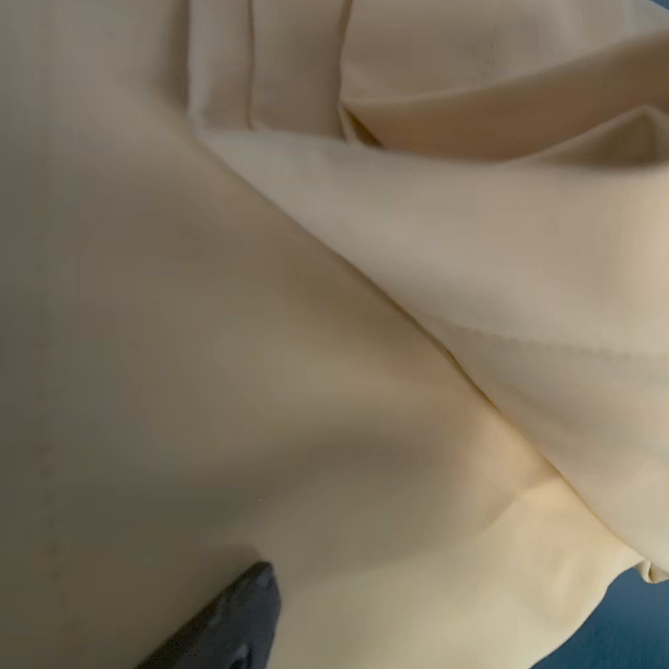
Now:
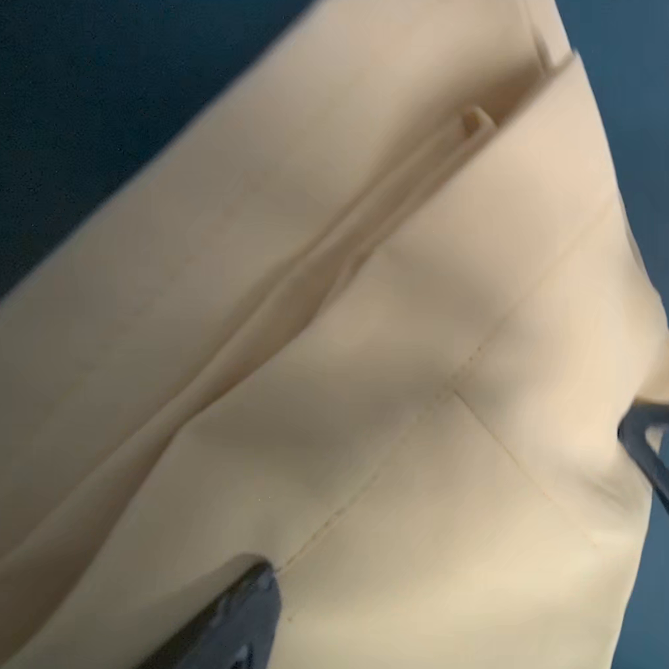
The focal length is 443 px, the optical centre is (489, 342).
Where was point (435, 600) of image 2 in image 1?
[473, 467]
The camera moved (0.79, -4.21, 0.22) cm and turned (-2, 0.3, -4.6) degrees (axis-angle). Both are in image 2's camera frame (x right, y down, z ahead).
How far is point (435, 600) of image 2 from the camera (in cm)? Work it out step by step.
Match in image 1: (473, 467)
Lens distortion: small, but non-square pixels can throw off triangulation
Depth by eye ≈ 13.1 cm
